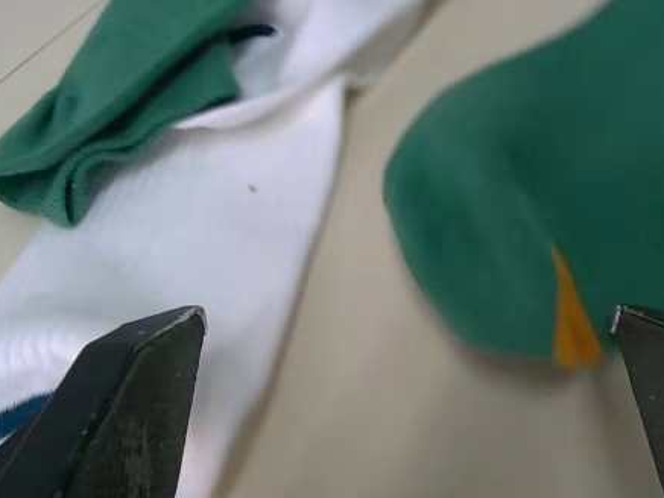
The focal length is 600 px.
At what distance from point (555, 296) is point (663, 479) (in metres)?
0.04

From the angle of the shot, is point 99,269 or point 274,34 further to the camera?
point 274,34

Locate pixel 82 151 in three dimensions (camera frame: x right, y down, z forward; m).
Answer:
(-0.063, -0.025, 0.156)

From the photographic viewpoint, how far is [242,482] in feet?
0.38

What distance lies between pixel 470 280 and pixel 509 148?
3.4cm

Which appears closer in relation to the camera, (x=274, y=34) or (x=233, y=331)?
(x=233, y=331)

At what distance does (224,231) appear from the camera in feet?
0.48

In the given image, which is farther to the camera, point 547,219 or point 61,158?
point 61,158

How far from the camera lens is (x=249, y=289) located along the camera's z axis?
0.14 metres

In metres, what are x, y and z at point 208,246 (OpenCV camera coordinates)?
(-0.029, 0.000, 0.143)

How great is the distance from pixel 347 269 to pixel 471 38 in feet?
0.27

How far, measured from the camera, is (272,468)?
0.12 metres

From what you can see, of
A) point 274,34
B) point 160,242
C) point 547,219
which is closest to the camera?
point 547,219

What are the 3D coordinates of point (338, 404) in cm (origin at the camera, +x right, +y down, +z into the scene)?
(0.1, 3.1, 12.0)

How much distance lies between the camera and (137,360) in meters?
0.07

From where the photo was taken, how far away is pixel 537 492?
100mm

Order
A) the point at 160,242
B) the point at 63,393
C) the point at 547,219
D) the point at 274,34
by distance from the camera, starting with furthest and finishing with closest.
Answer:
1. the point at 274,34
2. the point at 160,242
3. the point at 547,219
4. the point at 63,393

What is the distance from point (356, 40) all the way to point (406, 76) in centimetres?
1.7

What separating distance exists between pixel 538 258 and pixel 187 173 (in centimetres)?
9.0

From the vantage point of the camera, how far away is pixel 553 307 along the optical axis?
0.361ft

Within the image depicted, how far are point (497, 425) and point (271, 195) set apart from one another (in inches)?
3.03

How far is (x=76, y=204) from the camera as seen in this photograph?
0.15 metres

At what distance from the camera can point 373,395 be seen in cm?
11.9
